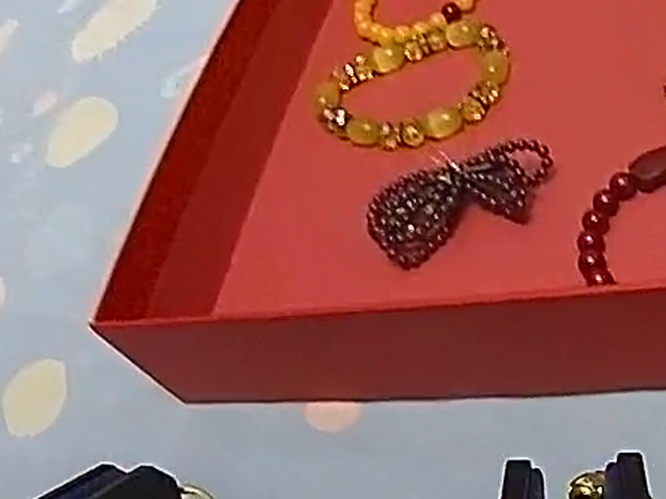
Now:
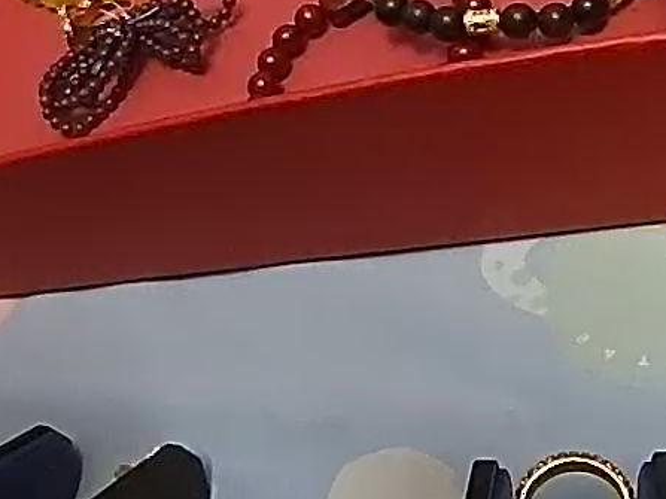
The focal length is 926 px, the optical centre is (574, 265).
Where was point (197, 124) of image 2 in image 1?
[603, 294]
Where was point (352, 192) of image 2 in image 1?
out of view
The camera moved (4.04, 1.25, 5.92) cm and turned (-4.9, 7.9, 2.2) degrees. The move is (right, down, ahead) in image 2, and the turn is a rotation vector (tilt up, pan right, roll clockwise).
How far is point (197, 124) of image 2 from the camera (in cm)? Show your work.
Same point in image 1: (603, 294)
Lens distortion: too large to triangulate
Depth ≈ 14.2 cm
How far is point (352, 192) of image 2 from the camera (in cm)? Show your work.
Same point in image 1: out of view, so can't triangulate
Depth ≈ 16.2 cm
